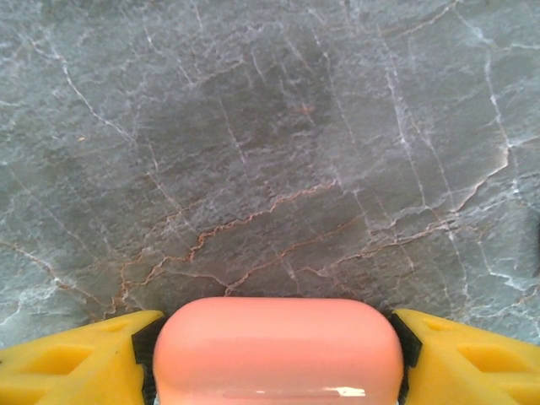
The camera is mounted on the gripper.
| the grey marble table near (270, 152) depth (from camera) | 77 mm. |
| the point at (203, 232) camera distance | 83 mm. |
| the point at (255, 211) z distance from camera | 81 mm. |
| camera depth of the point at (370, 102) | 74 mm. |
